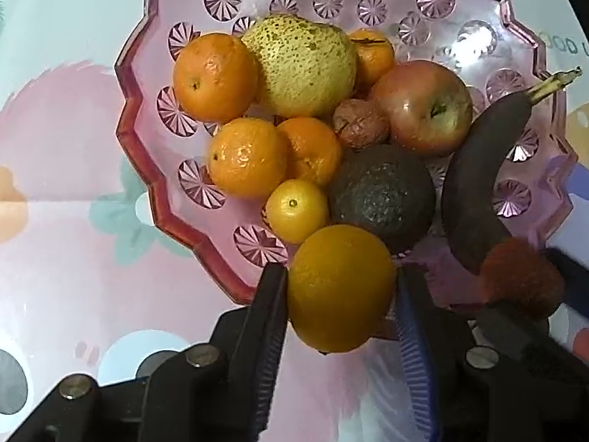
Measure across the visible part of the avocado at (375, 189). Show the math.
True span ≈ 5.2 cm
Opposite edges: (339, 170), (433, 219)
Span in pixels = √((433 − 339)² + (219 − 170)²) = 106 px
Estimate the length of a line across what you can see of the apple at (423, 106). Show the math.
True span ≈ 6.1 cm
Opposite edges: (388, 71), (460, 143)
Span in pixels = √((460 − 388)² + (143 − 71)²) = 102 px
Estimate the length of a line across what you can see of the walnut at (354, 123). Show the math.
True span ≈ 2.8 cm
Opposite edges: (334, 130), (382, 115)
Span in pixels = √((382 − 334)² + (130 − 115)²) = 50 px
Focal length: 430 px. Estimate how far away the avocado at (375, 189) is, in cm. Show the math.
Depth = focal length × true span / span in pixels = 430 × 5.2 / 106 = 21.1 cm
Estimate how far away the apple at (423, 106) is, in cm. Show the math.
Depth = focal length × true span / span in pixels = 430 × 6.1 / 102 = 25.7 cm
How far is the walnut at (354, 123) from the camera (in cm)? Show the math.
Depth = focal length × true span / span in pixels = 430 × 2.8 / 50 = 24.1 cm
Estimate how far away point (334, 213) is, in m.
0.208
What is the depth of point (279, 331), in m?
0.102
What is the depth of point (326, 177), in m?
0.228
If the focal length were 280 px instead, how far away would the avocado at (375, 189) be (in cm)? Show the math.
Depth = focal length × true span / span in pixels = 280 × 5.2 / 106 = 13.7 cm
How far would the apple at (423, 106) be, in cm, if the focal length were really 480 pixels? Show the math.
Depth = focal length × true span / span in pixels = 480 × 6.1 / 102 = 28.7 cm
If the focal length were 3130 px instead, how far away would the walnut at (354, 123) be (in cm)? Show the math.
Depth = focal length × true span / span in pixels = 3130 × 2.8 / 50 = 175.3 cm
